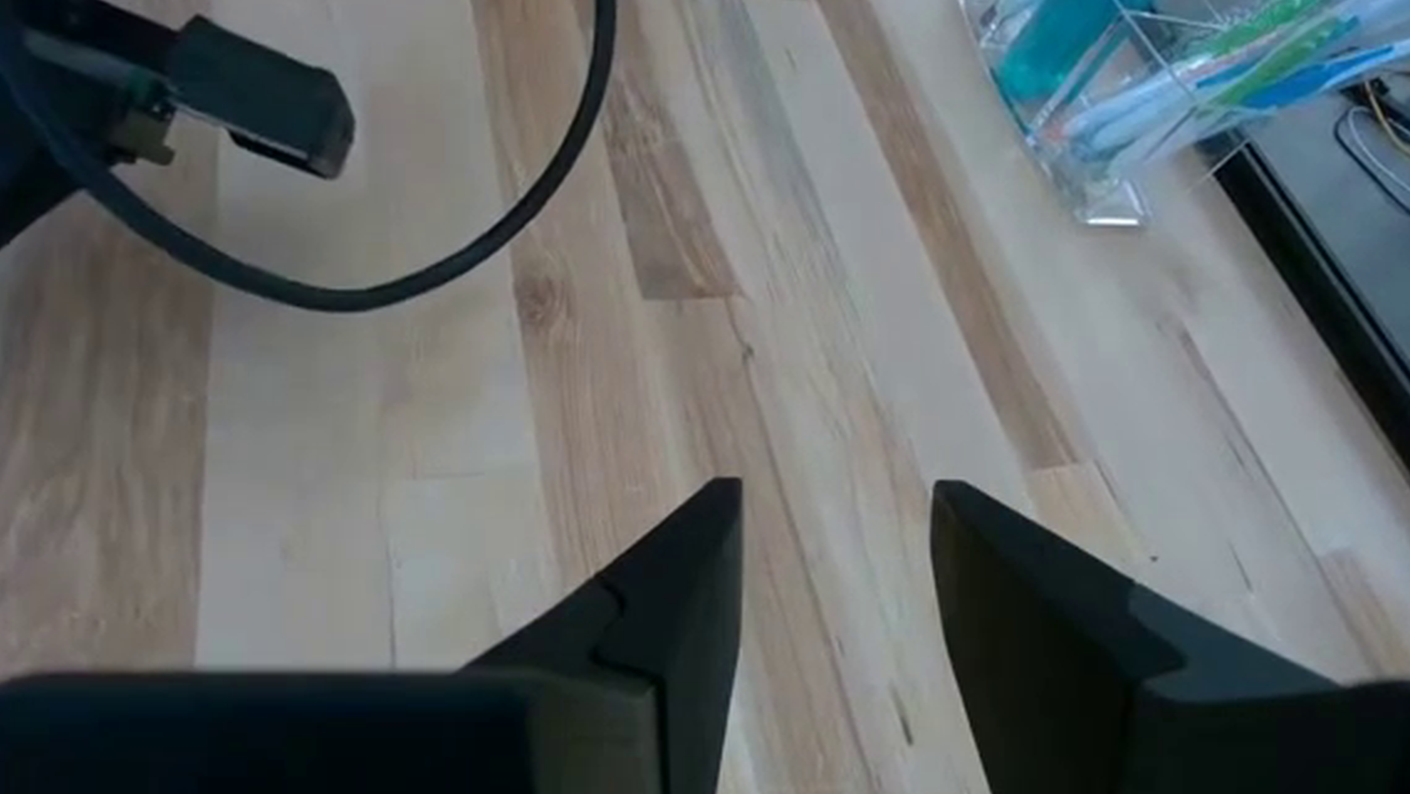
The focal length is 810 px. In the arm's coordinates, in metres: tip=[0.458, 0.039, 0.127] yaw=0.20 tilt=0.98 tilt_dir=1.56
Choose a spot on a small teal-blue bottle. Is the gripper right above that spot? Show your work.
Small teal-blue bottle: at (1077, 11)
Where the gripper would land: (647, 709)
Error right in the picture: about 0.171 m
Error up in the picture: about 0.316 m
Picture right, in the arm's axes = (cos(yaw), sin(yaw)) = (cos(0.20), sin(0.20)) = (0.980, 0.199)
Picture up, in the arm's axes = (-sin(yaw), cos(yaw)) = (-0.199, 0.980)
Move = error right * picture right + error up * picture up = 0.171 * (0.980, 0.199) + 0.316 * (-0.199, 0.980) = (0.105, 0.344) m
Goal = tip + move = (0.458, 0.039) + (0.105, 0.344) = (0.563, 0.383) m
Distance to move = sqrt(0.105^2 + 0.344^2) = 0.360 m
Lined up (within 0.02 m)? 0.360 >= 0.02, so no
